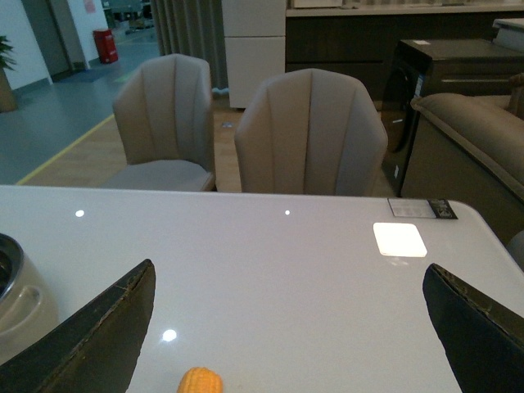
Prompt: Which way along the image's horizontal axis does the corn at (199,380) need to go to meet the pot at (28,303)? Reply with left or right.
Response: left

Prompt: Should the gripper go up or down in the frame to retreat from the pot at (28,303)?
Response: up

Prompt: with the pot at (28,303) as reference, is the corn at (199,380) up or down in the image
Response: down

